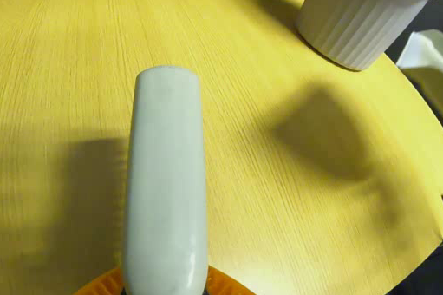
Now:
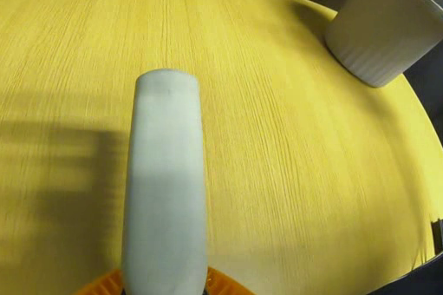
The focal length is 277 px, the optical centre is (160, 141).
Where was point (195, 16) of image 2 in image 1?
[150, 24]
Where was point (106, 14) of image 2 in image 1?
[53, 37]
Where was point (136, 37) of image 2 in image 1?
[89, 58]
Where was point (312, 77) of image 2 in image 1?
[289, 70]
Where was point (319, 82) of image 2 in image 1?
[297, 74]
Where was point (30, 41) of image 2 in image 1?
out of view
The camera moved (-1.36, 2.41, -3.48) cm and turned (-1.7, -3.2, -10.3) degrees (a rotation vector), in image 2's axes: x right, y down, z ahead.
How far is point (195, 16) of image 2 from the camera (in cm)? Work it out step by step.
In image 1: (150, 24)
Lens distortion: too large to triangulate
Depth by eye: about 41.1 cm
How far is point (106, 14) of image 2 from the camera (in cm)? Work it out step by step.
In image 1: (53, 37)
Lens distortion: too large to triangulate
Depth by eye: about 37.4 cm
